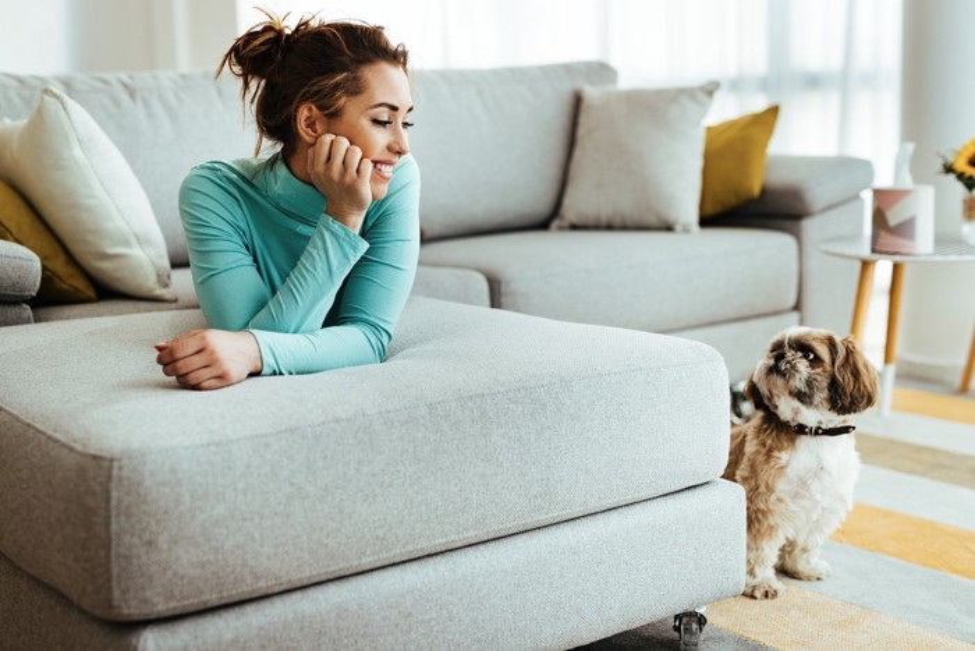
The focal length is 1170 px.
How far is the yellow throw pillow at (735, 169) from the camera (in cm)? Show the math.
Opposite edges: (779, 105), (700, 219)
Real size: about 41.3 cm
Size in the image = sqrt((779 - 700)^2 + (219 - 105)^2) = 139 px
Depth = focal length * real size / size in the image = 1170 * 41.3 / 139 = 347.6 cm
